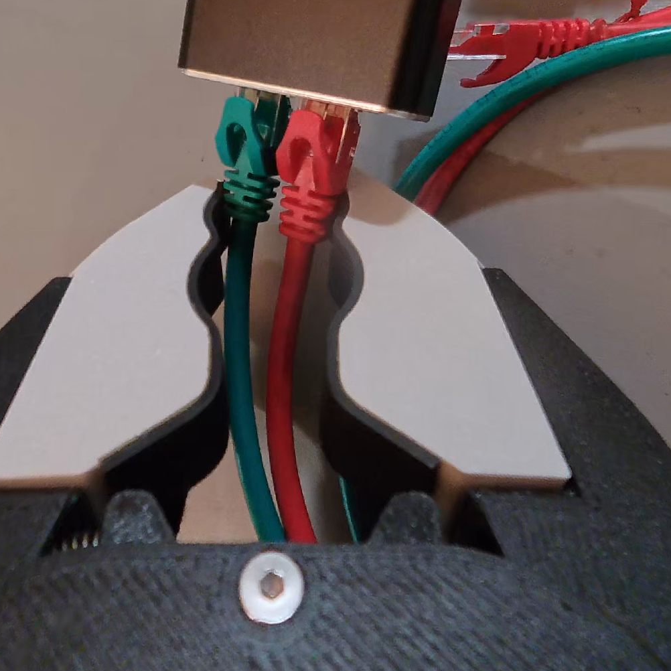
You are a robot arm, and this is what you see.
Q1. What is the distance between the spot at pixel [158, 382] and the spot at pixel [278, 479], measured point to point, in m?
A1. 0.058

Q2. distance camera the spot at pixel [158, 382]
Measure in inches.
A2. 3.0

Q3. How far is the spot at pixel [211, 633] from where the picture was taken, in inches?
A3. 2.1

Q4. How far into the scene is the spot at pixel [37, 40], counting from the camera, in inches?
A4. 7.3

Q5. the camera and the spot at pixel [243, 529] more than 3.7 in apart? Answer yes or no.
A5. yes

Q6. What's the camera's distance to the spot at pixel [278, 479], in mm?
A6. 127

